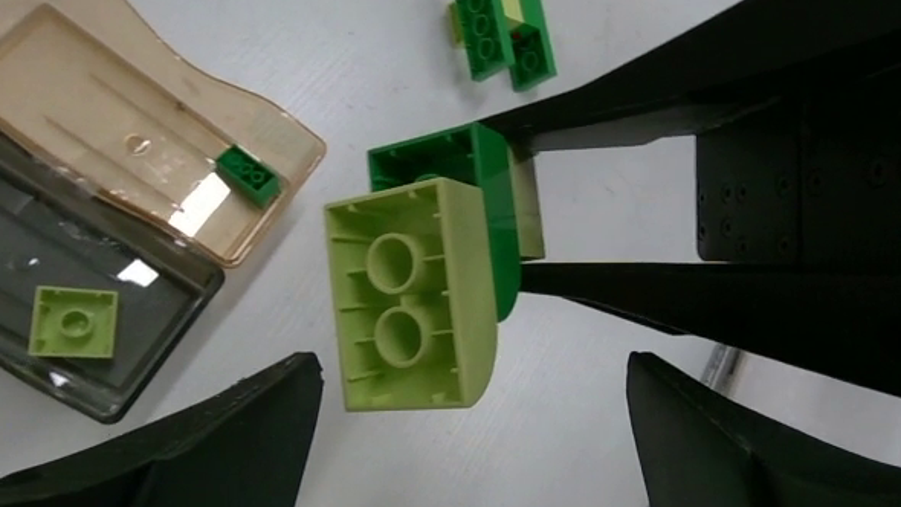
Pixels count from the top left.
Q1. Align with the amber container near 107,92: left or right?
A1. Hmm, left.

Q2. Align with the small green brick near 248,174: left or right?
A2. Hmm, left.

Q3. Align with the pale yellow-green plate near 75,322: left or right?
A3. Hmm, left.

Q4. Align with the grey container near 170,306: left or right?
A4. Hmm, left.

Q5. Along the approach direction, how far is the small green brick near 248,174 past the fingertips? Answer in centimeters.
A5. Something like 17.6 cm.

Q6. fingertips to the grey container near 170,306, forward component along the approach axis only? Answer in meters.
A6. Still 0.113 m.

